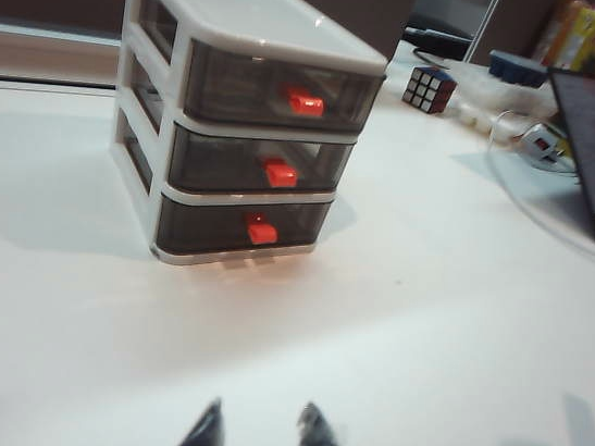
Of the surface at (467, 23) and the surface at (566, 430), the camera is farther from the surface at (467, 23).
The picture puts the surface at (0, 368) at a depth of 243 mm.
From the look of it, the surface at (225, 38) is 262 mm from the camera.
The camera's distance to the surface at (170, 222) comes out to 324 mm.
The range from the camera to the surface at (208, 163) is 309 mm.
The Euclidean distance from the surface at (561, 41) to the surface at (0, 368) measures 1054 mm.
